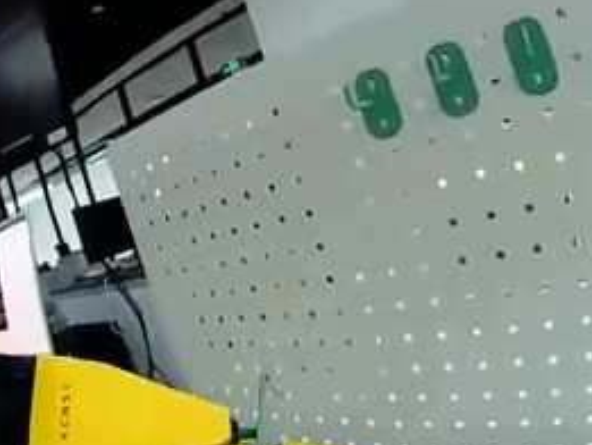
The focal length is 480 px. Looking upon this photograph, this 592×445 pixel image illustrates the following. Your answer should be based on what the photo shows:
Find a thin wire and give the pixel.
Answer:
(261, 402)

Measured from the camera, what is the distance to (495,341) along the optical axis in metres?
0.296

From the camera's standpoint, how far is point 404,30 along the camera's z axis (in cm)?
27.4

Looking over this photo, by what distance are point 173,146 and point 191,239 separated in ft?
0.281

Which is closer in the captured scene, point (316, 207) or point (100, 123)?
point (316, 207)

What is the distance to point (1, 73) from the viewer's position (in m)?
0.557

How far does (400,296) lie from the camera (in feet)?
1.075

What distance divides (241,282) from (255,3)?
298.4 cm

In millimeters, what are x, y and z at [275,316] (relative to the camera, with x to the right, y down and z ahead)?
(-16, 79, 397)

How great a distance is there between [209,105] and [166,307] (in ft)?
0.724

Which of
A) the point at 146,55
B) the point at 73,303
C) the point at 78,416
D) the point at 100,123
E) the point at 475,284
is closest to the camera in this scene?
the point at 78,416

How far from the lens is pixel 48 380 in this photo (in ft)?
0.305

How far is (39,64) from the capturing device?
1.798ft

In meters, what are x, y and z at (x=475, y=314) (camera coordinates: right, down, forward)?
(0.119, 0.061, 0.299)

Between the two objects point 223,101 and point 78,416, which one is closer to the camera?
point 78,416

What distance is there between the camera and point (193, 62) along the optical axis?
405.8 centimetres

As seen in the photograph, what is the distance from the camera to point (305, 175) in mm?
343

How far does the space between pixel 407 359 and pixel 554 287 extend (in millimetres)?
123
